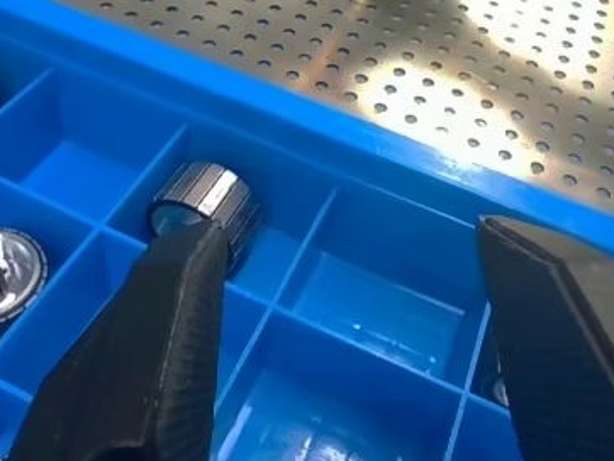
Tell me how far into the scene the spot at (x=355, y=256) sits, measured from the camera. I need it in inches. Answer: Approximately 9 inches.
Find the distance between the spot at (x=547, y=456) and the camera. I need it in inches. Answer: Approximately 3 inches.
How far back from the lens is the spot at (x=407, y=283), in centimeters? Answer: Approximately 24 centimeters.
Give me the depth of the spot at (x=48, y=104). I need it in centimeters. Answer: Approximately 24 centimeters.
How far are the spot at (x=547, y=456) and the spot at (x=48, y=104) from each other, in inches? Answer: Approximately 8 inches.
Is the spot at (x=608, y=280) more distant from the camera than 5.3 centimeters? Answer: Yes.
